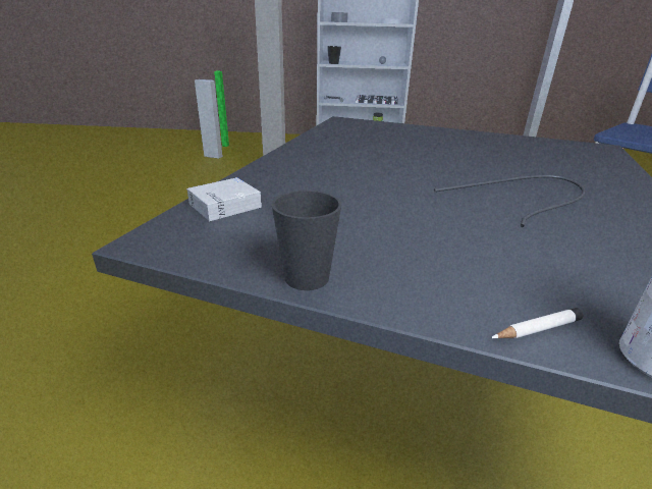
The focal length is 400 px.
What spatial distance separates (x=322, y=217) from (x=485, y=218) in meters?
0.32

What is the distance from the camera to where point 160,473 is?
0.87 metres

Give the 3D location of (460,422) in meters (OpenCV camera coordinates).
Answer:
(0.335, 0.442, 0.999)

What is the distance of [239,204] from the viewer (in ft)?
1.92

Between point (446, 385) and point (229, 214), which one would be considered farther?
point (446, 385)

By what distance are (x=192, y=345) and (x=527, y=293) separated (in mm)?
1025

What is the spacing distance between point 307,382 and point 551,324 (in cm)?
82.5

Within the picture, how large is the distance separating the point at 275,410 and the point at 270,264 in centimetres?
67.7

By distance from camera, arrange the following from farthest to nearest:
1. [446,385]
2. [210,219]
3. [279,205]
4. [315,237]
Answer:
[446,385]
[210,219]
[279,205]
[315,237]

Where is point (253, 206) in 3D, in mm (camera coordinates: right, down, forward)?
(-109, -57, 602)

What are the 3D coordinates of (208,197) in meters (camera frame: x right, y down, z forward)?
(-0.169, -0.068, 0.576)

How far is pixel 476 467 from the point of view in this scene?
2.951 ft

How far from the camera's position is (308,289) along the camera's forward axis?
42.9cm

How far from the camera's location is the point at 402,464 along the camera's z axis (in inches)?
35.51

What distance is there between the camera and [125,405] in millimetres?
1020

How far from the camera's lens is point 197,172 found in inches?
99.98

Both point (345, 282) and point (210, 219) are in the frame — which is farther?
point (210, 219)

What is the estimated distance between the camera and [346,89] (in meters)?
2.54

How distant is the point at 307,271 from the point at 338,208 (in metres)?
0.07

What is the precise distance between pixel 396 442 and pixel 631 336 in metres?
0.73

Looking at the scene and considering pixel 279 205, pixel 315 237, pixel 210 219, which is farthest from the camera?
pixel 210 219

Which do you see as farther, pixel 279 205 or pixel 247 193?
pixel 247 193

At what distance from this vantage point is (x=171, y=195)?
7.269ft
